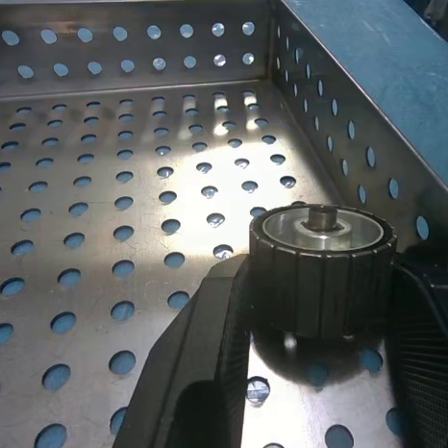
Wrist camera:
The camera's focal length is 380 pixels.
> The metal rollers at column 321, row 267 less wide than 2 centimetres?
a) No b) Yes
a
> I want to know how far the metal rollers at column 321, row 267 is from the camera.
a) 33.0 centimetres b) 4.7 centimetres c) 9.0 centimetres d) 17.2 centimetres
c
